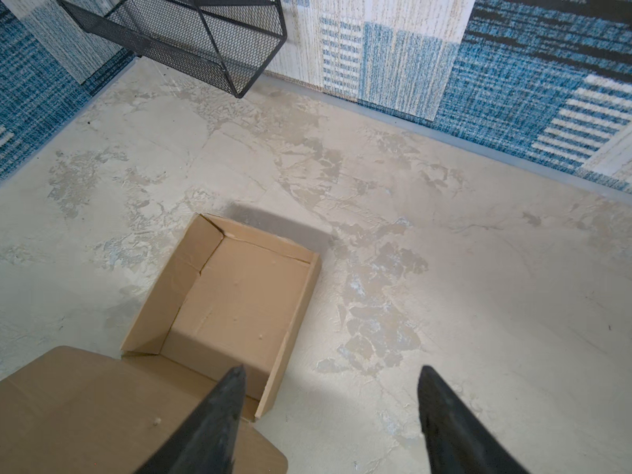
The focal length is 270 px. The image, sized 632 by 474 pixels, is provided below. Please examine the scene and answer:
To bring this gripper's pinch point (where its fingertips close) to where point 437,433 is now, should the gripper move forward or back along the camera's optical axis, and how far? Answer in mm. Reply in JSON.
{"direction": "back", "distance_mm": 17}

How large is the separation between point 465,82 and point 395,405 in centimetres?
38.5

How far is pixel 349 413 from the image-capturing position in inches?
10.74

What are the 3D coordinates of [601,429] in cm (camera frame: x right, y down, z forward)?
(27.3, 17.2, 24.2)

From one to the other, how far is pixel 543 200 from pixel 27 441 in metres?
0.557

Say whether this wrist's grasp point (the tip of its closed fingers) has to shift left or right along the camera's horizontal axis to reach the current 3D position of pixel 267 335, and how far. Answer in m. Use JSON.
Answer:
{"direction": "left", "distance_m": 0.059}

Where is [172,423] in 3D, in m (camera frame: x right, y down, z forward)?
(-0.119, 0.145, 0.230)

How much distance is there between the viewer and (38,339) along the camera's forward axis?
34.3 cm

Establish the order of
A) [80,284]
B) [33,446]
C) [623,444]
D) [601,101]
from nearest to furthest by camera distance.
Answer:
[33,446], [623,444], [601,101], [80,284]

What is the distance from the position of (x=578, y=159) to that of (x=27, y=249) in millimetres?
778

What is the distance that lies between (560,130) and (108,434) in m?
0.568

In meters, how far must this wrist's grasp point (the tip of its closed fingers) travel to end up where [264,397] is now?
0.185

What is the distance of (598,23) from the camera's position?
245 millimetres

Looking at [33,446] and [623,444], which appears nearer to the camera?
[33,446]

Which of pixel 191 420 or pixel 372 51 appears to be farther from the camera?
pixel 372 51

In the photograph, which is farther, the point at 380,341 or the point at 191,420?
the point at 380,341

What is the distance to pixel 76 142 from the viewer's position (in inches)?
18.53

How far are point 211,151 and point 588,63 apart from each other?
19.23 inches

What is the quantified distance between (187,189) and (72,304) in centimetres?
19.3

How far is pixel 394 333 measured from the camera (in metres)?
0.296

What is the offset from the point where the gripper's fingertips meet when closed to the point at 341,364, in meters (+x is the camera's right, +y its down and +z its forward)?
(0.024, 0.080, 0.196)

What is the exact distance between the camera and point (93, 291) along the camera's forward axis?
1.180 feet

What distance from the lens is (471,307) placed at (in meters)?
0.296

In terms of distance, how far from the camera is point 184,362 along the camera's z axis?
0.312 meters

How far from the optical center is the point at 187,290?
1.116ft

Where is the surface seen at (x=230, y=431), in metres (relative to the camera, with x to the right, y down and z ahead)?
(-0.027, 0.057, 0.085)

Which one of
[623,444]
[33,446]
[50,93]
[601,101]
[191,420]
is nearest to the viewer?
[191,420]
